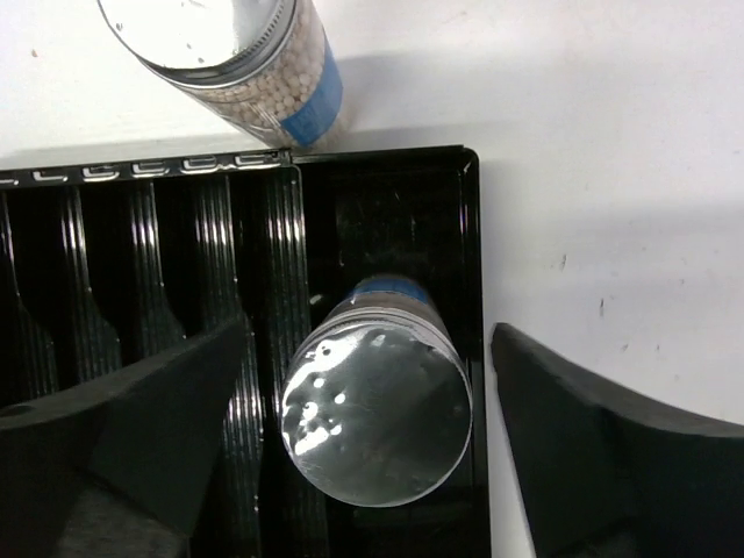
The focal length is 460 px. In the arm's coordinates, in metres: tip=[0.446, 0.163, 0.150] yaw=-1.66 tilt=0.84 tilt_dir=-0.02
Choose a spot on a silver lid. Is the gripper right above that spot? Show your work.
Silver lid: at (376, 407)
Where the gripper would land: (365, 333)
Offset right in the image ≈ 0.006 m
Offset up in the image ≈ -0.018 m
Image right, in the arm's axes = (cos(yaw), sin(yaw)) = (cos(-1.66), sin(-1.66)) = (-0.089, -0.996)
Image up, in the arm's axes = (-sin(yaw), cos(yaw)) = (0.996, -0.089)
Move = offset right × image right + offset up × image up = 0.006 × (-0.089, -0.996) + (-0.018) × (0.996, -0.089) = (-0.018, -0.004) m
Goal = tip + move = (0.446, 0.163) + (-0.018, -0.004) = (0.428, 0.159) m
Distance to move = √((-0.018)² + (-0.004)²) = 0.018 m
Lined up (within 0.02 m)? 0.018 < 0.02, so yes
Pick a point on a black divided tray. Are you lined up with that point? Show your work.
Black divided tray: at (140, 250)
Where the gripper would land: (365, 333)
Offset right in the image ≈ -0.148 m
Offset up in the image ≈ 0.029 m
Image right, in the arm's axes = (cos(yaw), sin(yaw)) = (cos(-1.66), sin(-1.66)) = (-0.089, -0.996)
Image up, in the arm's axes = (-sin(yaw), cos(yaw)) = (0.996, -0.089)
Move = offset right × image right + offset up × image up = -0.148 × (-0.089, -0.996) + 0.029 × (0.996, -0.089) = (0.042, 0.145) m
Goal = tip + move = (0.446, 0.163) + (0.042, 0.145) = (0.488, 0.308) m
Distance to move = √(0.042² + 0.145²) = 0.151 m
Lined up (within 0.02 m)? 0.151 ≥ 0.02, so no
